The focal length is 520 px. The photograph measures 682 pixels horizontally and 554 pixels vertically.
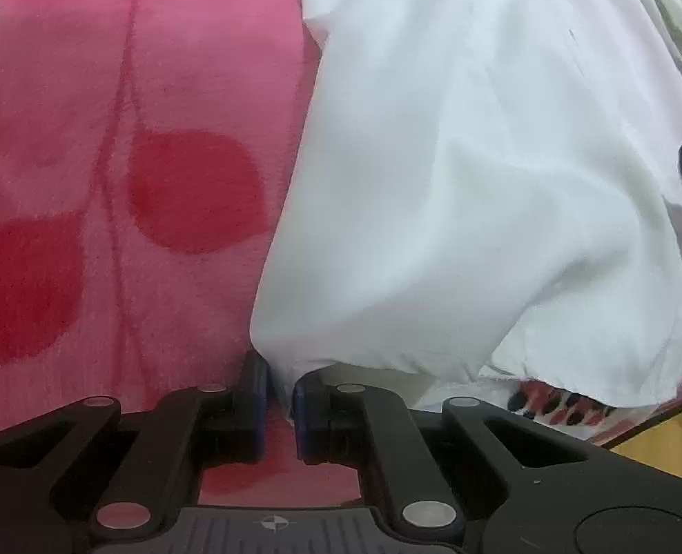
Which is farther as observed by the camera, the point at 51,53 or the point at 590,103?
the point at 590,103

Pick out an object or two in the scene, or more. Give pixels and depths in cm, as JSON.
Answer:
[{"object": "white button shirt", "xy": [447, 136], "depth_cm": 18.2}]

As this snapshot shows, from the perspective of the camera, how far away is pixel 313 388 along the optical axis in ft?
0.378

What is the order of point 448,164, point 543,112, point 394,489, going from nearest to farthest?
point 394,489 < point 448,164 < point 543,112

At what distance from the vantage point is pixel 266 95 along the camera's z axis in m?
0.175

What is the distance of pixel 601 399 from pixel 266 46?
19.3cm

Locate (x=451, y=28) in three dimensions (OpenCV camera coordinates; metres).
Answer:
(0.051, -0.108, 0.204)

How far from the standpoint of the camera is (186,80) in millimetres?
165

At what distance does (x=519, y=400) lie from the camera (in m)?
0.182

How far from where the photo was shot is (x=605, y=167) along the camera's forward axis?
0.694 feet

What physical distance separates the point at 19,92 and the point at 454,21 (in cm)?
18.2

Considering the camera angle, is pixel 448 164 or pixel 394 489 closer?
pixel 394 489

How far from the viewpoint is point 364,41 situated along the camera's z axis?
175 mm

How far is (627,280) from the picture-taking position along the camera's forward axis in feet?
0.667

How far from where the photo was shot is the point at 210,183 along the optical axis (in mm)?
159

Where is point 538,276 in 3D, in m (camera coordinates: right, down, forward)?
(0.071, 0.000, 0.175)

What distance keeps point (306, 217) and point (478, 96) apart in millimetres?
97

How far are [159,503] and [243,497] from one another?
9.4 centimetres
